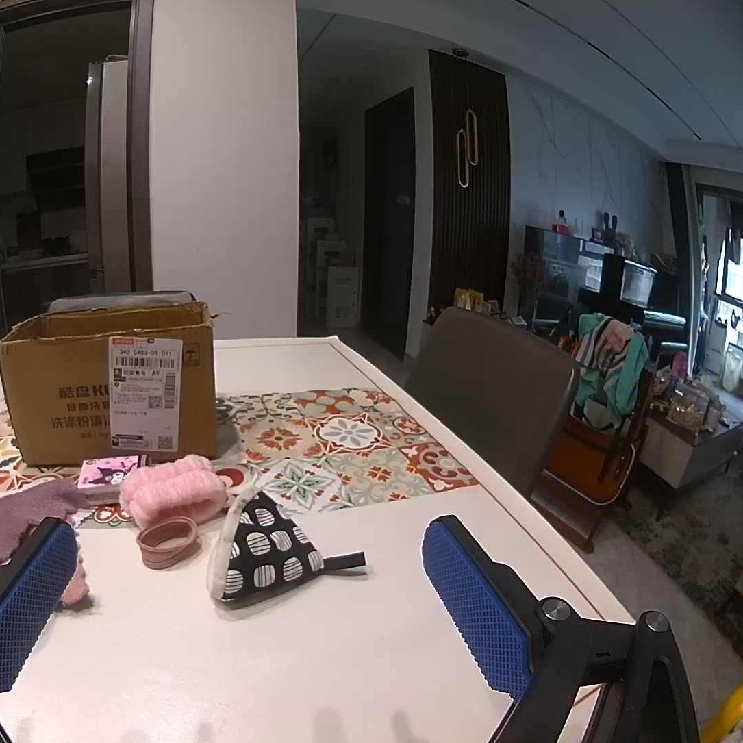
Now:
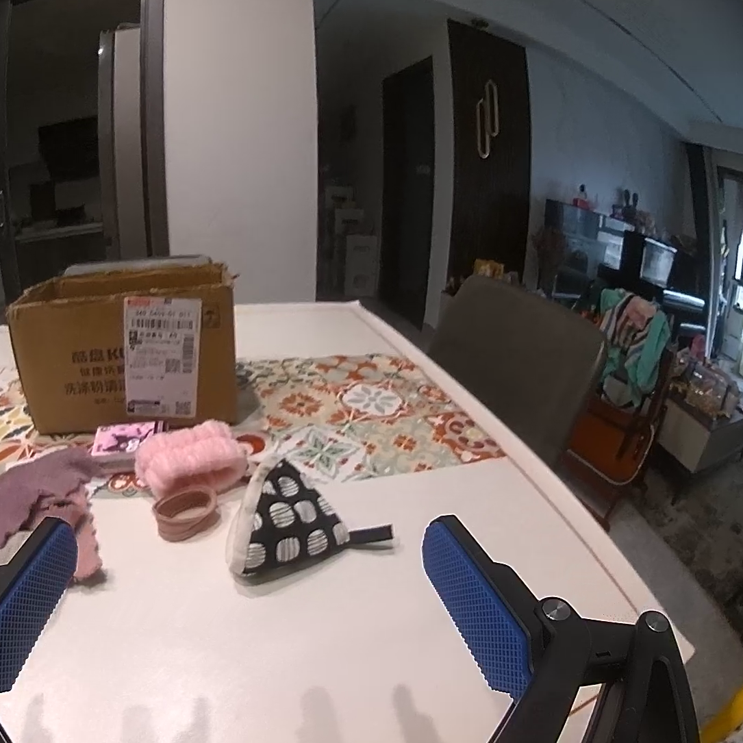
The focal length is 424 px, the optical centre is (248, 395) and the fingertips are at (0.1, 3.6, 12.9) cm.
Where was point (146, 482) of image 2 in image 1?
[130, 513]
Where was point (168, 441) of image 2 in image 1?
[151, 474]
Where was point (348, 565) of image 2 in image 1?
[323, 590]
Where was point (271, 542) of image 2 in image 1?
[248, 569]
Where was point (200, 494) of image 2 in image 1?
[182, 525]
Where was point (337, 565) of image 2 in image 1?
[313, 591]
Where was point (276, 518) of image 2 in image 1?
[253, 546]
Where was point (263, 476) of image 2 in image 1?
[241, 507]
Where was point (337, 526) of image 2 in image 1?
[311, 554]
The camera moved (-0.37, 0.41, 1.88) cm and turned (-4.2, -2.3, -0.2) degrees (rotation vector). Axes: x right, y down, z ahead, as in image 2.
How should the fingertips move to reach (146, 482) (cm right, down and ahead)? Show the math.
In image 1: (130, 513)
Lens distortion: small
With the camera's turn undone = (130, 513) rotated by (4.2, 2.3, 0.2) degrees = (150, 479)
Parallax in x = 150 - 146 = 4 px, too small to triangulate
Depth ≈ 32.8 cm
Right of the camera ≈ -8.2 cm
Down from the camera ≈ 6.9 cm
Offset = (right, down, depth) - fingertips = (-8.2, 6.9, 32.8) - (0.1, 3.6, 12.9) = (-8.3, 3.3, 19.9) cm
Would the fingertips close on that exact spot? no
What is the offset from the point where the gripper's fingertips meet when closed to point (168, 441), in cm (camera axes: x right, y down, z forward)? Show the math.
In image 1: (151, 474)
Lens distortion: small
With the camera's turn undone = (151, 474) rotated by (4.2, 2.3, 0.2) degrees = (169, 441)
Parallax in x = 169 - 168 = 1 px, too small to triangulate
Depth ≈ 34.1 cm
Right of the camera ≈ -6.6 cm
Down from the camera ≈ 3.7 cm
Offset = (right, down, depth) - fingertips = (-6.6, 3.7, 34.1) - (0.1, 3.6, 12.9) = (-6.7, 0.1, 21.2) cm
Would the fingertips close on that exact spot? no
